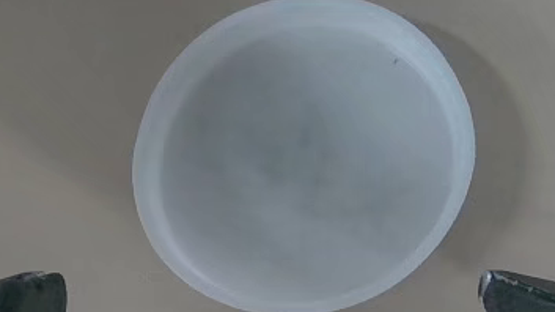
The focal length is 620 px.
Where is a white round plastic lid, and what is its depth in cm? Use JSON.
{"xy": [305, 147], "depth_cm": 12.2}
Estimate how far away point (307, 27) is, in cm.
12.3
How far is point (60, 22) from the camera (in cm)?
14.7
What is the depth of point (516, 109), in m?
0.116
